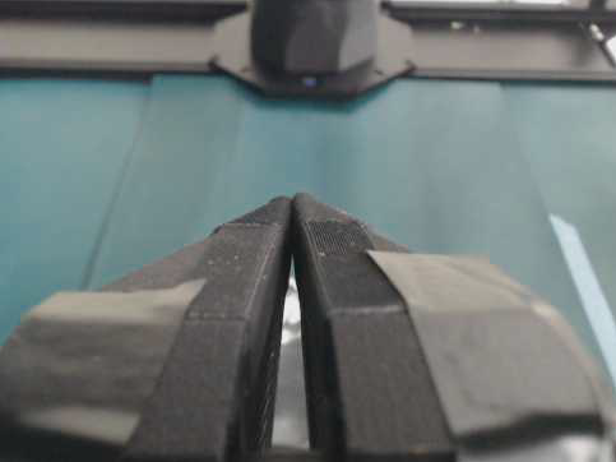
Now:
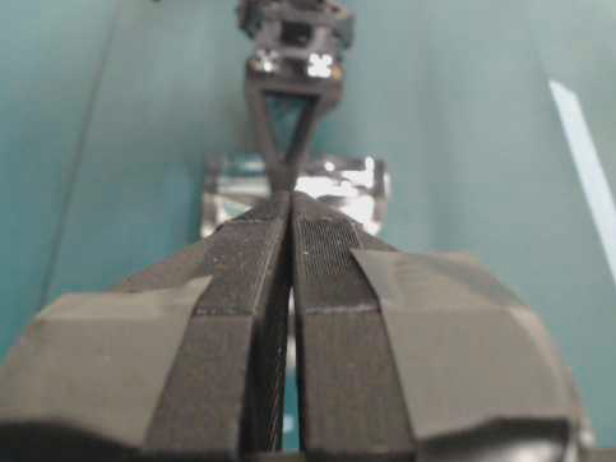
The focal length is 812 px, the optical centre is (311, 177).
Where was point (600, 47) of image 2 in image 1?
[596, 184]
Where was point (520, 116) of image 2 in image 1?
[521, 245]
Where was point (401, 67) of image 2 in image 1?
[404, 198]
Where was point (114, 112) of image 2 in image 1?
[124, 233]
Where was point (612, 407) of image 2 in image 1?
out of view
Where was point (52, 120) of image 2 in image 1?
[64, 239]
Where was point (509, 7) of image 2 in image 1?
[507, 147]
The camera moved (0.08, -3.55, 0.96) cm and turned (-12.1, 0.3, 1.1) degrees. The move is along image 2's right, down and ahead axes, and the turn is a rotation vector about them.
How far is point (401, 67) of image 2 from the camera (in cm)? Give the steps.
Match in image 1: (404, 198)
Lens distortion: small
With the camera's turn undone = (404, 198) rotated by (12.1, -0.3, -1.1) degrees = (400, 23)
Parallax in y = 23 − 67 = -44 px
Pixels from centre = 23 − 177 = -154 px
Depth = (focal length × move down − pixels from centre × move ahead) / parallax = (812 × (-3.55) − (-154) × 0.96) / (-44) = (-2882.6 − (-147.84)) / (-44) = -2734.76 / (-44) = 62.2 cm
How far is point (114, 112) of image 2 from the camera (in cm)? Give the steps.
Match in image 1: (124, 233)
Lens distortion: small
With the camera's turn undone = (124, 233) rotated by (12.1, -0.3, -1.1) degrees = (118, 64)
Parallax in y = 64 − 112 = -48 px
Pixels from centre = 64 − 177 = -113 px
Depth = (focal length × move down − pixels from centre × move ahead) / parallax = (812 × (-3.55) − (-113) × 0.96) / (-48) = (-2882.6 − (-108.48)) / (-48) = -2774.12 / (-48) = 57.8 cm
